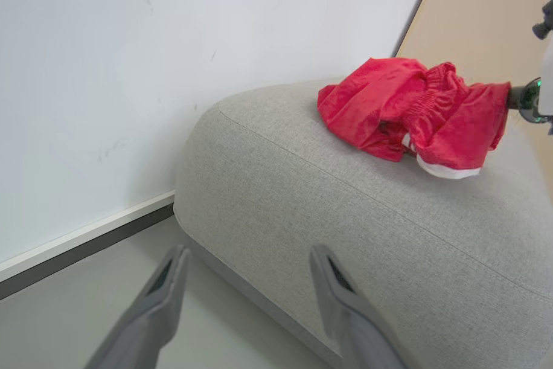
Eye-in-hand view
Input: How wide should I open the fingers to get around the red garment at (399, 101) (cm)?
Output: 11.7 cm.
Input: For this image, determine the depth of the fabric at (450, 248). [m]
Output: 0.302 m.
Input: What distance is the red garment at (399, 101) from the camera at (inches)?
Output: 13.5 in.
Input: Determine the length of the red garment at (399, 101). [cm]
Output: 20.0 cm.
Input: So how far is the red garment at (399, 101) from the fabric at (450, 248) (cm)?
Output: 17.5 cm.
